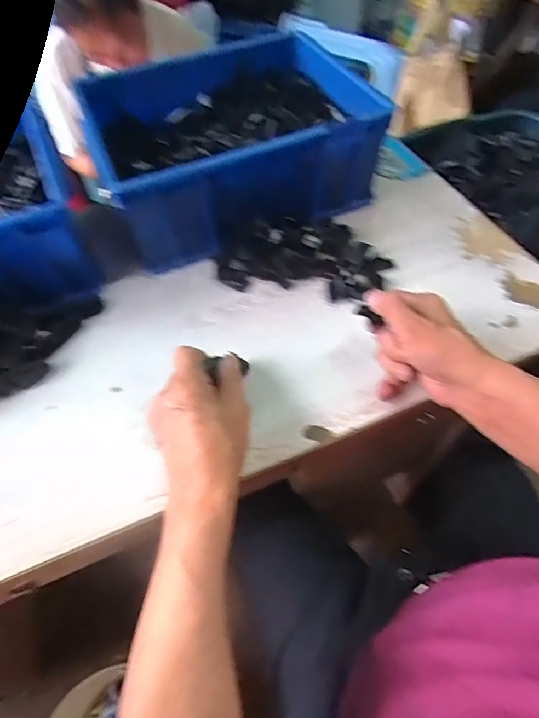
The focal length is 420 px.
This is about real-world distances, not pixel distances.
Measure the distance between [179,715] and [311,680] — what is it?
207 millimetres

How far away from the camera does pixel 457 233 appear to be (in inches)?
21.35

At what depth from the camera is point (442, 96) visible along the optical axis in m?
1.450

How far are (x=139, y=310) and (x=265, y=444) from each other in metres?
0.230

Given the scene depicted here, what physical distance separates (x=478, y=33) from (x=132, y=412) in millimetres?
2173

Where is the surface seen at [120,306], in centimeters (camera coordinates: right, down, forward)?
(-17.8, -6.3, 50.4)

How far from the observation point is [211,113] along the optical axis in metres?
0.607

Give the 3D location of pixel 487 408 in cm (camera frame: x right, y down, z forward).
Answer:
(17.8, 4.1, 34.5)

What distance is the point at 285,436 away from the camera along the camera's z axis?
40.3cm

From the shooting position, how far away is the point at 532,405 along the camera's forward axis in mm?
326

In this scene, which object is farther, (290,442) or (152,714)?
(290,442)

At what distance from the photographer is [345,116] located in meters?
0.555

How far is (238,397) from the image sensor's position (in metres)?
0.362

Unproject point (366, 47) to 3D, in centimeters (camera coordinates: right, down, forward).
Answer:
(41.8, -134.0, 181.6)

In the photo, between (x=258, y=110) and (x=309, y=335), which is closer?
(x=309, y=335)

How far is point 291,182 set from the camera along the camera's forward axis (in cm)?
49.5

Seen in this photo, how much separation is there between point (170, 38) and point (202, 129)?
590 mm

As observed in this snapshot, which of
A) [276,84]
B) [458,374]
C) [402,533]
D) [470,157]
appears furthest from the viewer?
[402,533]

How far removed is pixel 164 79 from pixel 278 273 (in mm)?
346

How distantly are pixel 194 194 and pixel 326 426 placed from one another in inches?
11.05

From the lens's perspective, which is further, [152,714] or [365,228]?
[365,228]

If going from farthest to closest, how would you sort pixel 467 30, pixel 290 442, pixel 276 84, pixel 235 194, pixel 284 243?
pixel 467 30
pixel 276 84
pixel 284 243
pixel 235 194
pixel 290 442

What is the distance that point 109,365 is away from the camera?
1.495 feet
